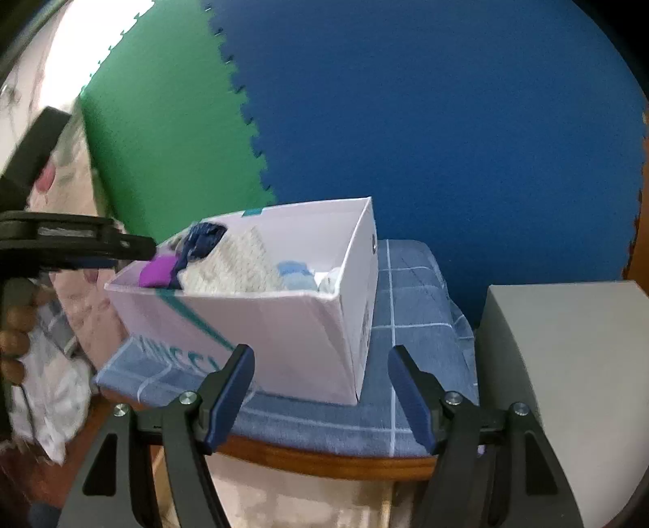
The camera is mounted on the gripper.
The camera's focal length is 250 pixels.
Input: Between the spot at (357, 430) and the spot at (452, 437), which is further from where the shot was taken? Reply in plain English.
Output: Of the spot at (452, 437) and the spot at (357, 430), the more remote from the camera is the spot at (357, 430).
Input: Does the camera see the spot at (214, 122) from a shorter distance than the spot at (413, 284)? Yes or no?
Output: No
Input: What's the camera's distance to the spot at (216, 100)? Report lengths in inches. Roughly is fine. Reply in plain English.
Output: The estimated depth of the spot at (216, 100) from the camera is 15 inches.
